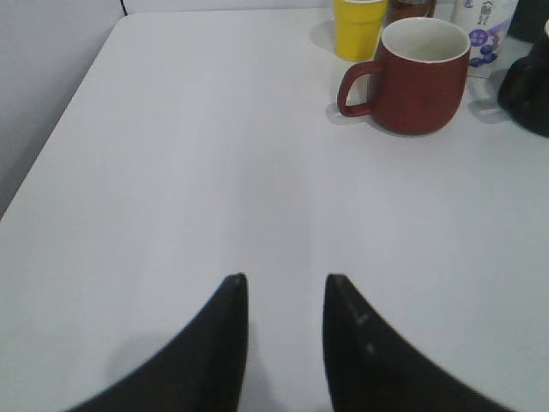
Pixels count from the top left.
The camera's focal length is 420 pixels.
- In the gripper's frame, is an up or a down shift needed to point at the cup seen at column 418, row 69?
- Move the gripper up.
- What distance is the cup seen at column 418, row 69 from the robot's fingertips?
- My estimate: 30.6 centimetres.
